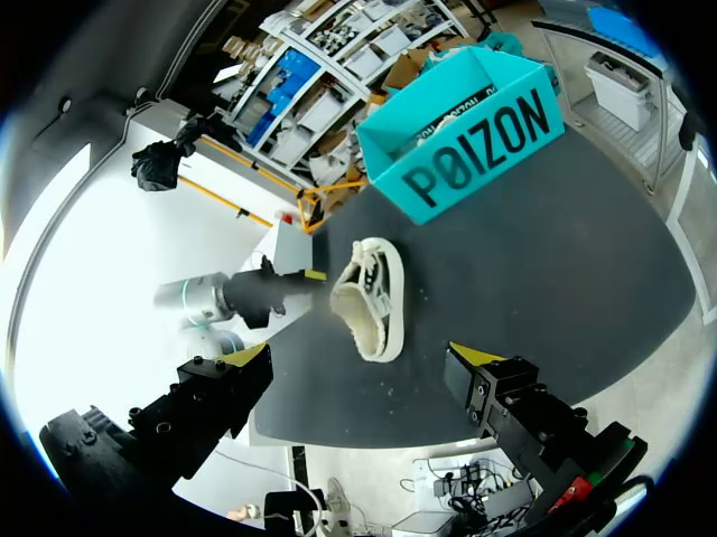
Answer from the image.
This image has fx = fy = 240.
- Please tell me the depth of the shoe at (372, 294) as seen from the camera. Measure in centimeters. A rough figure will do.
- 40 cm
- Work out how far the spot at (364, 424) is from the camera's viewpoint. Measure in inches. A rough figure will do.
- 15 in
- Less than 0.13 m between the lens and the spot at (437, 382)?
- No
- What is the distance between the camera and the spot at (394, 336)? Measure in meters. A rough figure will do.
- 0.40 m
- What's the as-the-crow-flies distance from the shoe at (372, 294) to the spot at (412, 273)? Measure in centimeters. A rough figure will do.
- 10 cm
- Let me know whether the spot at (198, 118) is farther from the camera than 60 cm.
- Yes
